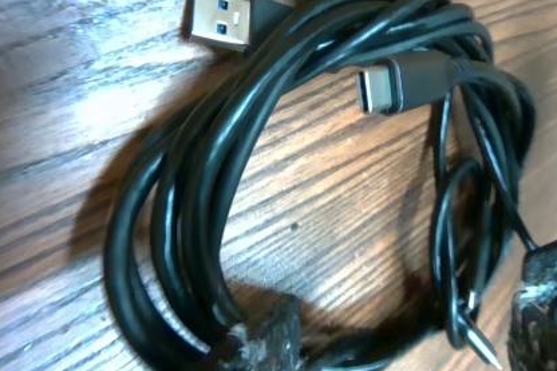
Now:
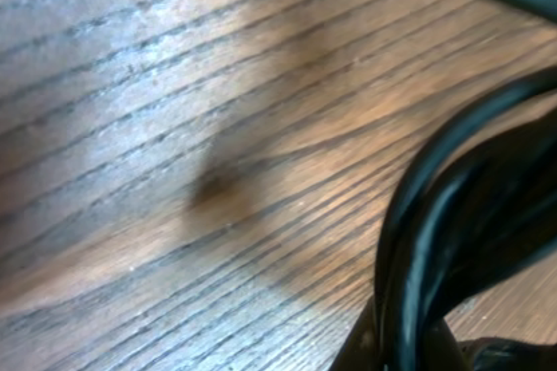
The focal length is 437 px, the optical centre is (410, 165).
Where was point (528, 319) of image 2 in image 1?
hidden
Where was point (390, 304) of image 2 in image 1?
on the gripper
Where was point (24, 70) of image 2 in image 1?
out of view
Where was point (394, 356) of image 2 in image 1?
on the gripper
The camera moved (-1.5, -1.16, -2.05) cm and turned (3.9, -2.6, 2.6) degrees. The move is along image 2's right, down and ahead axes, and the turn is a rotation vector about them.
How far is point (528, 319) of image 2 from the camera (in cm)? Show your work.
Match in image 1: hidden, so can't triangulate
Estimated depth ≈ 23.0 cm
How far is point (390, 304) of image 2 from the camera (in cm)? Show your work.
Match in image 1: it moves with the camera, so can't triangulate
Estimated depth ≈ 8.0 cm
